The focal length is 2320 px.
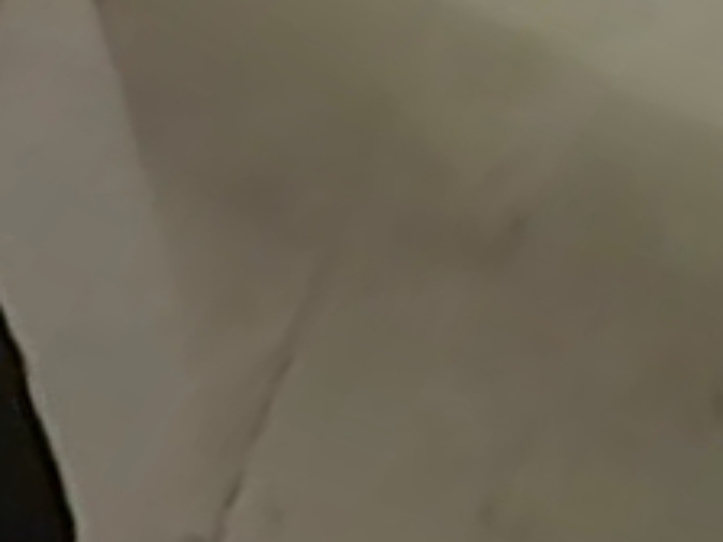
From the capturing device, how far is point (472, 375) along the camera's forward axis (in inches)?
29.29

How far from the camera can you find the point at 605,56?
826 millimetres

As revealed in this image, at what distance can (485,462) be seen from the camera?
73.7 centimetres

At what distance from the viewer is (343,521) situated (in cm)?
74.1

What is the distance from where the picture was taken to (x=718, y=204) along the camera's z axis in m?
0.756

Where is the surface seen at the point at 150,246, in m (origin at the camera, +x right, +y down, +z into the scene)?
(-0.080, -0.009, 0.889)

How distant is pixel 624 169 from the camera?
772mm

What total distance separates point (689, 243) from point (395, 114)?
0.369 feet

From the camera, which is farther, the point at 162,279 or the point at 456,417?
the point at 162,279

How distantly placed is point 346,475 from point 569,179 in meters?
0.126

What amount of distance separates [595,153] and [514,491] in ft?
0.401

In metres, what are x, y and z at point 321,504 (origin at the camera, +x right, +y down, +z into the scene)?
(-0.013, 0.075, 0.743)

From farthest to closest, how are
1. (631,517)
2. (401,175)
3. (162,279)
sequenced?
1. (162,279)
2. (401,175)
3. (631,517)

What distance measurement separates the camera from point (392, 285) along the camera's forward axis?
0.781m

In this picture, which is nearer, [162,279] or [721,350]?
[721,350]

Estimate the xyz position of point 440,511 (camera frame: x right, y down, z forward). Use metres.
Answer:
(0.025, 0.077, 0.739)

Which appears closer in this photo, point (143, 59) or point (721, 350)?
point (721, 350)

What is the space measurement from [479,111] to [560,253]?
55mm

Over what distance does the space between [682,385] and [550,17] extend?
0.161m

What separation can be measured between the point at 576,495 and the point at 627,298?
6.7cm

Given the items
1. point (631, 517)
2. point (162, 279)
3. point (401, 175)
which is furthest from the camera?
point (162, 279)

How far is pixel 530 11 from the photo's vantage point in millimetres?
840

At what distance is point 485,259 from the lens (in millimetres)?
803
